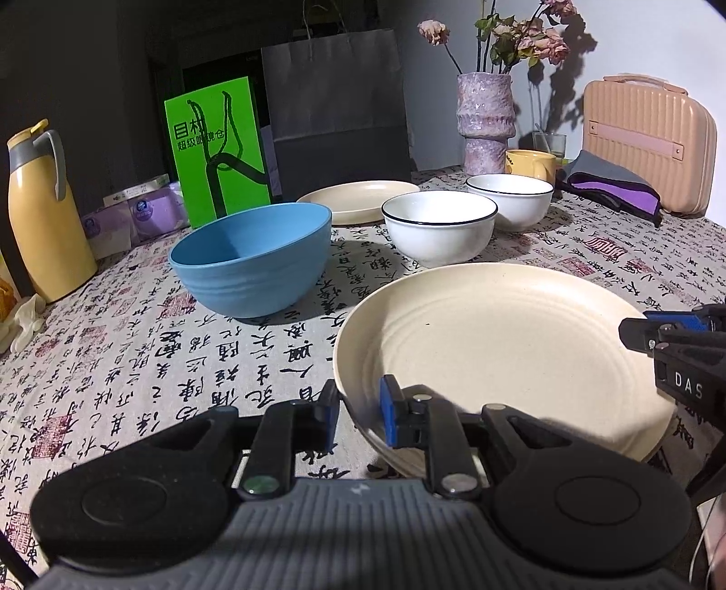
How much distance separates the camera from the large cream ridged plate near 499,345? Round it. It's about 21 centimeters away.
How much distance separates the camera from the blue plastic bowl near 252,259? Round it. It's about 23 centimeters away.
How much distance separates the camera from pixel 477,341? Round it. It's about 21 centimeters away.
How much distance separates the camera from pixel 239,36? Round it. It's about 331 centimeters away.
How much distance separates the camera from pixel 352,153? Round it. It's about 61 centimeters away.
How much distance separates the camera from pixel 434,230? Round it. It's about 28 centimeters away.
